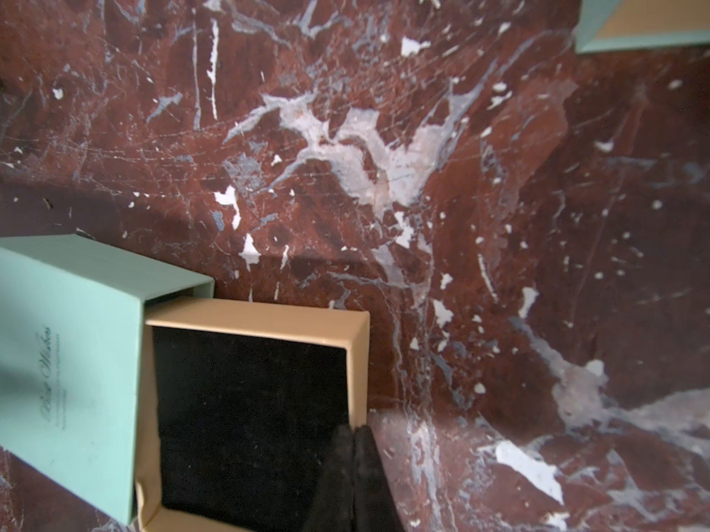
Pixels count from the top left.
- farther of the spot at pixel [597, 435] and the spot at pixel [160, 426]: the spot at pixel [160, 426]
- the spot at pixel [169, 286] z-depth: 11.7 cm
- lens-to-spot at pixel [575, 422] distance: 10.4 cm
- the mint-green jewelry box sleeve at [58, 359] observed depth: 11.8 cm
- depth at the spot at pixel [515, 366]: 10.7 cm
